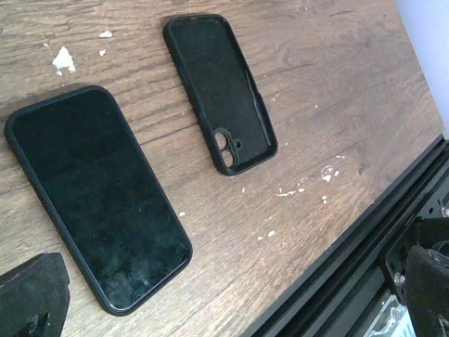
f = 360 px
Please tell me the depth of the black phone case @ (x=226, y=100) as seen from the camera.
13.5 inches
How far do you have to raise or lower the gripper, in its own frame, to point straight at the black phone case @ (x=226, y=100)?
Down 1.5 inches
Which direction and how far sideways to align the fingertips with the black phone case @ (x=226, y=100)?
Left 0.3 inches
